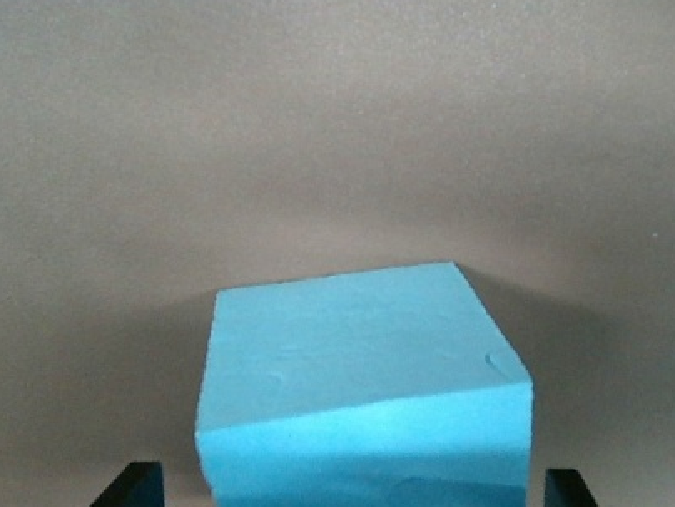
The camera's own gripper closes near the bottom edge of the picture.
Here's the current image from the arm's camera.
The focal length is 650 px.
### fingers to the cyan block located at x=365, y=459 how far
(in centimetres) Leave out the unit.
5.4

